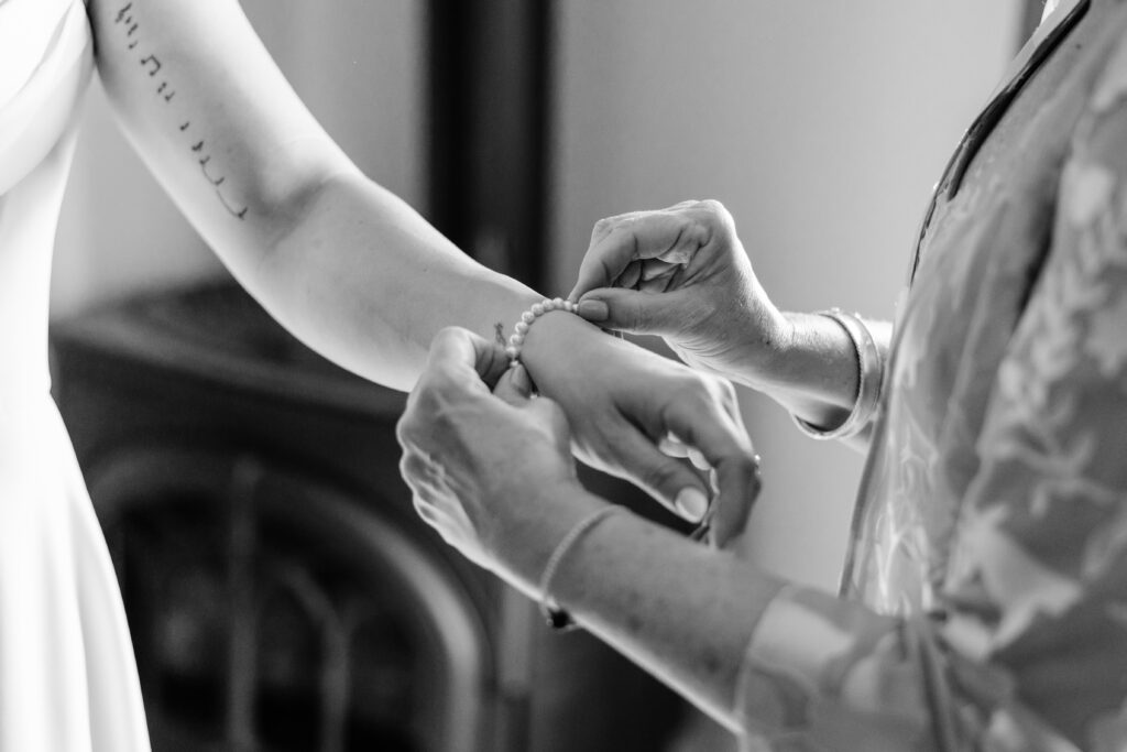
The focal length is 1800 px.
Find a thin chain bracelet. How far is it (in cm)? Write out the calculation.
Location: (557, 558)
Edge pixels: (545, 620), (608, 504)
Size in pixels = sqrt((608 - 545)^2 + (620 - 504)^2) = 132 px
Real size ≈ 5.7 cm
Distance = focal length * real size / size in pixels = 1800 * 5.7 / 132 = 77.7 cm
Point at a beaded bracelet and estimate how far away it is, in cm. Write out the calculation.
Location: (863, 380)
Edge pixels: (844, 437), (863, 322)
Size in pixels = sqrt((863 - 844)^2 + (437 - 322)^2) = 117 px
Real size ≈ 6.9 cm
Distance = focal length * real size / size in pixels = 1800 * 6.9 / 117 = 106.2 cm
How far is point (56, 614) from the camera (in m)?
0.991
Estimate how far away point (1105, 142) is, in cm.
67.4
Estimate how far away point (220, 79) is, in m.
1.016
